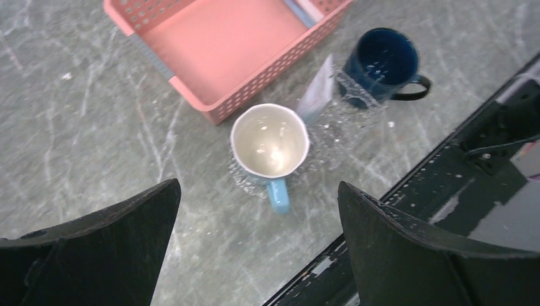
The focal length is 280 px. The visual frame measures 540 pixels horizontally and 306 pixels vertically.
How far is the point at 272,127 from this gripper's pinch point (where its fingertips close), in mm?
185

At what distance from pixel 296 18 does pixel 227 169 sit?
0.927 feet

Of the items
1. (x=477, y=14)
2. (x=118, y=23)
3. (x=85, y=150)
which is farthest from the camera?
(x=477, y=14)

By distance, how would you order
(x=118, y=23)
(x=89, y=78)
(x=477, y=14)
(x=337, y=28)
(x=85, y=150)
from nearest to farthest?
1. (x=118, y=23)
2. (x=85, y=150)
3. (x=89, y=78)
4. (x=337, y=28)
5. (x=477, y=14)

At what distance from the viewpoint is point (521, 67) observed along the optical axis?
1.609 feet

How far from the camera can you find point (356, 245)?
0.382 ft

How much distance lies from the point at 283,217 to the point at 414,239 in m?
0.322

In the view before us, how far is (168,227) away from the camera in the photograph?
13.4cm

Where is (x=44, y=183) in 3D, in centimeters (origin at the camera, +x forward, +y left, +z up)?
(36.9, 30.4, -4.0)

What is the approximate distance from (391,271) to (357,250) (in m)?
0.032

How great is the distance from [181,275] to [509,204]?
1.626ft

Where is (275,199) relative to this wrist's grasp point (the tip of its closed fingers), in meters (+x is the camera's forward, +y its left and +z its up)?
(0.141, -0.013, -0.030)

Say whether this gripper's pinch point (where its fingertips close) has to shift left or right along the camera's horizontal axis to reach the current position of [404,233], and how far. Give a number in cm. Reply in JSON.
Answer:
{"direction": "right", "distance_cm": 4.5}

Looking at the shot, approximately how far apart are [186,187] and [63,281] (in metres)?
0.326

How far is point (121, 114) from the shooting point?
40.2 cm

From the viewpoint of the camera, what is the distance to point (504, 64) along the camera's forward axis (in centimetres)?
48.8

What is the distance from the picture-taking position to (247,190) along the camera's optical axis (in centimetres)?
39.2

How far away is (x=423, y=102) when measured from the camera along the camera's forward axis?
45.3 cm

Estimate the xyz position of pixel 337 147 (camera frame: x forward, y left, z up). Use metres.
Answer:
(0.419, -0.104, 0.011)

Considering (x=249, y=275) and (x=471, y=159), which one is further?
(x=471, y=159)

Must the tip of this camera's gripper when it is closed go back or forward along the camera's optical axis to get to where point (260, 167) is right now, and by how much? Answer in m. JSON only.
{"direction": "forward", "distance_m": 0.195}

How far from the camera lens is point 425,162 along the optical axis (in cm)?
43.2

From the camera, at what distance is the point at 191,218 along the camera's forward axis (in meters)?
0.376

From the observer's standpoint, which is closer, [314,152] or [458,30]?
[314,152]

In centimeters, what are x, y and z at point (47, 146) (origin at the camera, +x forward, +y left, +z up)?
(38.1, 31.1, 1.1)

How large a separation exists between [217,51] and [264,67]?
130mm

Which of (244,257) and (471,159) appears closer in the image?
(244,257)
